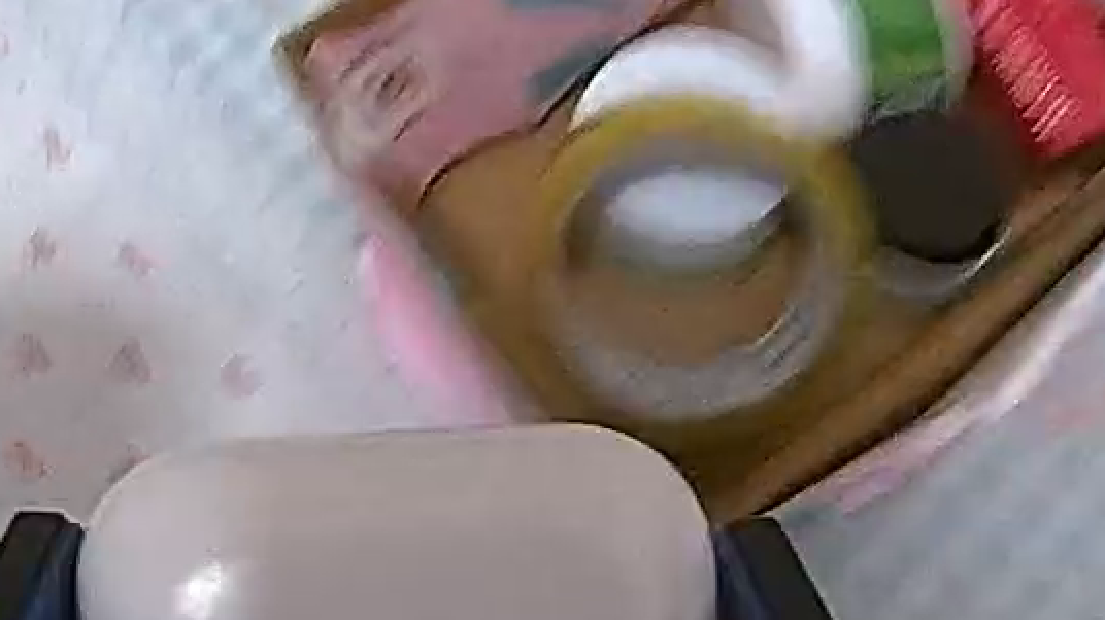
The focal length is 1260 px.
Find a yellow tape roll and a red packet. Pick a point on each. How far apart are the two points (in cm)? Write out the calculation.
Yellow tape roll: pixel (654, 394), depth: about 33.2 cm
Red packet: pixel (1044, 40), depth: about 35.1 cm
Difference across the image: about 16.8 cm
Depth difference = 35.1 - 33.2 = 1.9 cm
Distance = sqrt(difference across the image^2 + depth difference^2) = sqrt(16.8^2 + 1.9^2) = 16.9 cm
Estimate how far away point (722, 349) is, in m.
0.36
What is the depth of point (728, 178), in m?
0.34
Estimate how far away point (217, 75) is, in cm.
44.5
